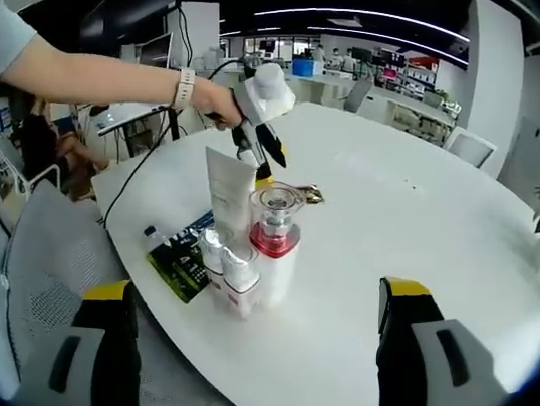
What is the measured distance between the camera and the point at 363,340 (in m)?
0.206

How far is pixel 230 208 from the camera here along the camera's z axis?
18.6 centimetres

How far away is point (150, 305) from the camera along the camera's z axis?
23.0 cm

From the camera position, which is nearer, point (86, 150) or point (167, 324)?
point (167, 324)

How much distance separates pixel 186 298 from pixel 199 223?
0.476ft

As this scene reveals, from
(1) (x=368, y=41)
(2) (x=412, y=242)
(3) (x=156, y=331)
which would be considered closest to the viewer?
(3) (x=156, y=331)

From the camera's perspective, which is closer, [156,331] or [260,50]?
[156,331]

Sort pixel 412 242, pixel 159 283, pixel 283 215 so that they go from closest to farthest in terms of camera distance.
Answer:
pixel 283 215 → pixel 159 283 → pixel 412 242

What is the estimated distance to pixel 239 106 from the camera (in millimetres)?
273

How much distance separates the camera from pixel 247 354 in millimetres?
197

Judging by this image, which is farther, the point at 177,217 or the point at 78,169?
the point at 78,169

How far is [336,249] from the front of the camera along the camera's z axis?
1.067ft

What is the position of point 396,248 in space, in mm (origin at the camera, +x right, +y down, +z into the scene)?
(226, 84, 322)

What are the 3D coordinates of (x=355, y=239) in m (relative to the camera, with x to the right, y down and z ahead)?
(0.149, 0.065, 0.342)

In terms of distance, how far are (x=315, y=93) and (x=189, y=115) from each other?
1.721 metres

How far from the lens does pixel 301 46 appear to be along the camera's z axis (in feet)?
14.325

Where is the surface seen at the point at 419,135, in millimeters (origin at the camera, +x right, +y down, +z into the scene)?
(2620, -1115, 2872)

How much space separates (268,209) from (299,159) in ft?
1.406

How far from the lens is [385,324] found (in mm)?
74

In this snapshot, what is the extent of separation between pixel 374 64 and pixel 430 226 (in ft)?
15.480

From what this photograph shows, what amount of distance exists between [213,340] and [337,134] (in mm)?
748

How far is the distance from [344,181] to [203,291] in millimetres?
388

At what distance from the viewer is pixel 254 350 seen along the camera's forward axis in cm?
20.2
